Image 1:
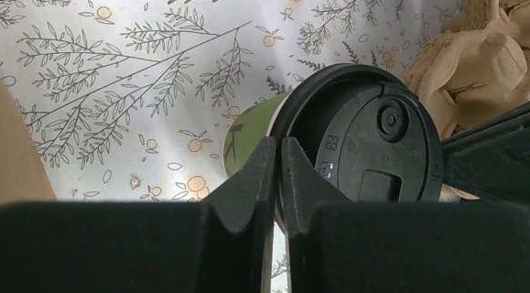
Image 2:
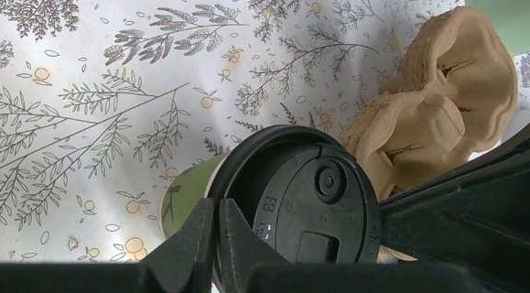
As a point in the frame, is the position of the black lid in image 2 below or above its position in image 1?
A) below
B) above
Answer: A
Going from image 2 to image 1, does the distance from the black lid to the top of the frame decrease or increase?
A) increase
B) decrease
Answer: B
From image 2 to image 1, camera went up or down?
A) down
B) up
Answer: A
